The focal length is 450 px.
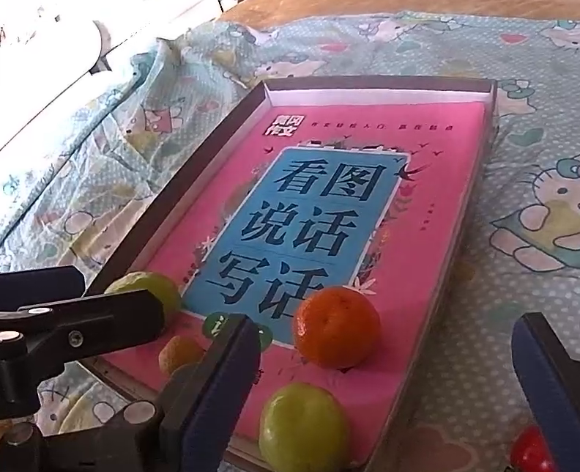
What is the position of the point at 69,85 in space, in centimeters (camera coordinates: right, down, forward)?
(-67.3, -41.7, 116.9)

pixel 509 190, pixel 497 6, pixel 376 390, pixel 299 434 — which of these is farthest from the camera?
pixel 497 6

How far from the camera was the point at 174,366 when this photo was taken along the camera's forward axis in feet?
0.774

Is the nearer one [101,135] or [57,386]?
[57,386]

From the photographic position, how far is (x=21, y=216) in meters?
0.494

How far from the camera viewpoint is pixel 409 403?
0.623 ft

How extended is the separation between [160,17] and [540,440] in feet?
5.168

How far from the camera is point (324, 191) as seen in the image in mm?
322

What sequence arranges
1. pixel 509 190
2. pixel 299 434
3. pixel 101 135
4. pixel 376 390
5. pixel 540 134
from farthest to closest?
pixel 101 135, pixel 540 134, pixel 509 190, pixel 376 390, pixel 299 434

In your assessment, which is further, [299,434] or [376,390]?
[376,390]

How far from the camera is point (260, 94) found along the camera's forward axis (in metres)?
0.419

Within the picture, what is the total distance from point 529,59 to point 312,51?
0.254 metres

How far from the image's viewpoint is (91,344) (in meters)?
0.130

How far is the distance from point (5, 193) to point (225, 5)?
4.265ft

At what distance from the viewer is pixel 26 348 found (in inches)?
3.80

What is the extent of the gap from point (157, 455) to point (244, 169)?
316 millimetres

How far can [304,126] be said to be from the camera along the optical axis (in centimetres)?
39.0

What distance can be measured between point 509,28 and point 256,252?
0.376 m

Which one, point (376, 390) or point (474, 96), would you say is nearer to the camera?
point (376, 390)

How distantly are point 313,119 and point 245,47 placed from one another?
0.799 ft

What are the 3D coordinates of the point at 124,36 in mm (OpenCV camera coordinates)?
(-564, -618, 1289)

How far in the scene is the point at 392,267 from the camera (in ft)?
0.842

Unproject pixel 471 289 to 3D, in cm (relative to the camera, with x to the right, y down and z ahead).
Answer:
(9.9, 3.1, 23.3)
